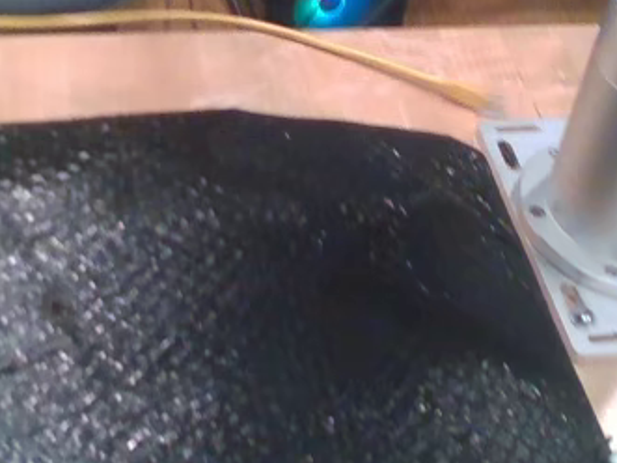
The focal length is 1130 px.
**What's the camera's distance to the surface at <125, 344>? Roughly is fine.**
49 centimetres

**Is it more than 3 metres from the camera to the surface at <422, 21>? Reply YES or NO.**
NO

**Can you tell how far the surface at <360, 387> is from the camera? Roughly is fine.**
49 centimetres

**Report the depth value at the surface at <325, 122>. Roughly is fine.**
60 centimetres

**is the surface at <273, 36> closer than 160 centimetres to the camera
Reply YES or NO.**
YES

